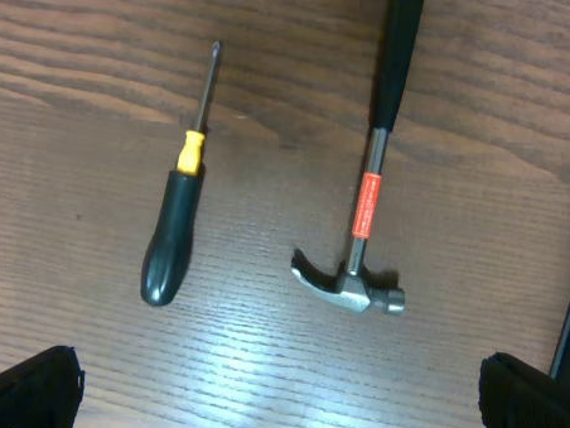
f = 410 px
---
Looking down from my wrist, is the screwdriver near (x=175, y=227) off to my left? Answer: Yes.
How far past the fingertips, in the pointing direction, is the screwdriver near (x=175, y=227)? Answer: The screwdriver near (x=175, y=227): 13.2 cm.
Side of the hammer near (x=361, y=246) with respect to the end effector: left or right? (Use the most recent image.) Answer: Right, as far as I can tell.
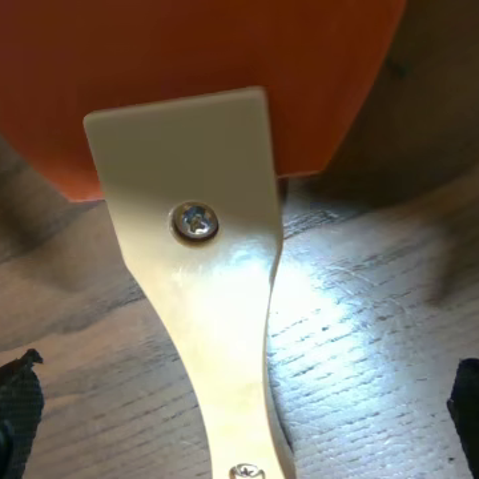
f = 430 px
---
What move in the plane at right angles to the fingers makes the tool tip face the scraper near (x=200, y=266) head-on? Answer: 0.8 cm to the left and 2.9 cm up.
